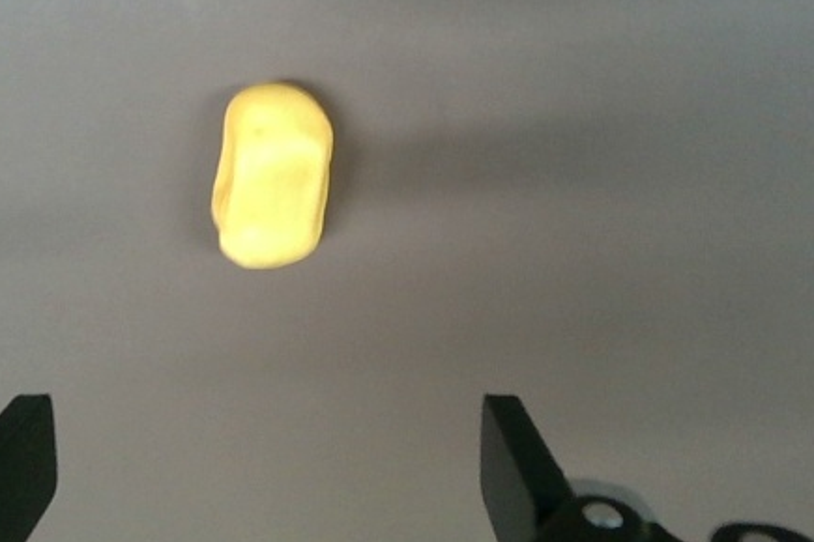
<question>Give the true size of the small oblong yellow-orange potato at 277,133 along its longest axis. (in centimeters) Digits only.</question>
<answer>9.4</answer>
<question>How much jaw opening does the small oblong yellow-orange potato at 277,133 require in centimeters? Digits only.</question>
<answer>5.5</answer>
